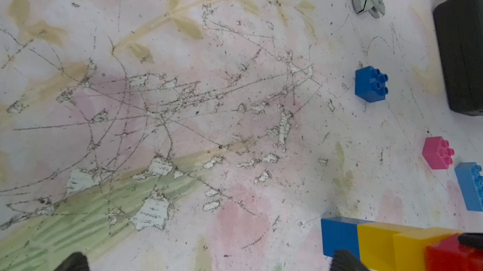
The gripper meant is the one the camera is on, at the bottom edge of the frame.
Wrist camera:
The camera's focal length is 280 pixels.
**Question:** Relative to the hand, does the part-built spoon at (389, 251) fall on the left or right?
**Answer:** right

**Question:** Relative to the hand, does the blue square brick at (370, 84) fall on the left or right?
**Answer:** right

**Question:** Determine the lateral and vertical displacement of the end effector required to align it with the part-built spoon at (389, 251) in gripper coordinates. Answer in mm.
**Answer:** right by 138 millimeters, down by 99 millimeters

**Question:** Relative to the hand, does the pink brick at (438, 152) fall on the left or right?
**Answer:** right

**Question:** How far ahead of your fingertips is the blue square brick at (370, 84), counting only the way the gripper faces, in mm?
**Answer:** approximately 245 millimeters

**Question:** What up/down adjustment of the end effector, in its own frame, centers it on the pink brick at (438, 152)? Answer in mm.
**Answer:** down by 134 millimeters

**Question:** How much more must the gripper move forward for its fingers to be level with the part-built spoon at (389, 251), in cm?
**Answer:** approximately 8.3 centimeters

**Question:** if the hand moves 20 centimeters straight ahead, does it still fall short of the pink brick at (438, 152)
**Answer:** yes

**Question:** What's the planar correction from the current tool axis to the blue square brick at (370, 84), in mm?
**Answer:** right by 191 millimeters, down by 35 millimeters

